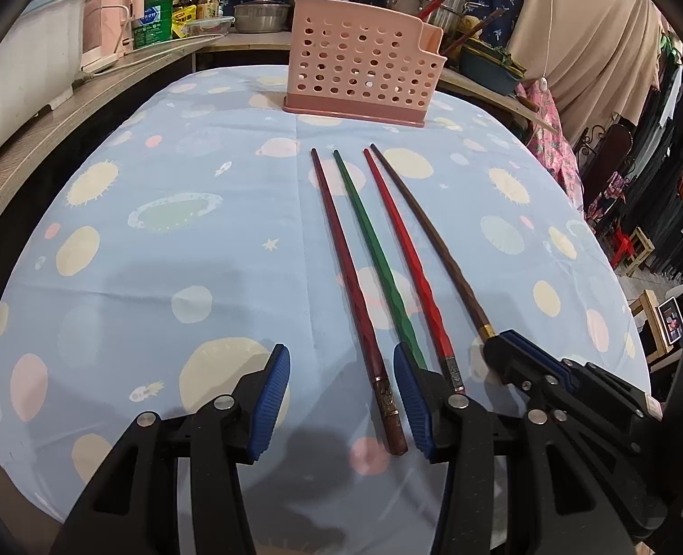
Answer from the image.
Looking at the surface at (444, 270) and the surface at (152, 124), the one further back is the surface at (152, 124).
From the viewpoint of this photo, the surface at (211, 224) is 16.8 centimetres away.
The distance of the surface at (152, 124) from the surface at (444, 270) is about 35.3 centimetres.
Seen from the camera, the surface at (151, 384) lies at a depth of 10.6 centimetres.
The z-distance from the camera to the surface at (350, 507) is 9.2 centimetres.
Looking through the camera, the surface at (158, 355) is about 11.5 centimetres away.
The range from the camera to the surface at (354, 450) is 10.8 centimetres.
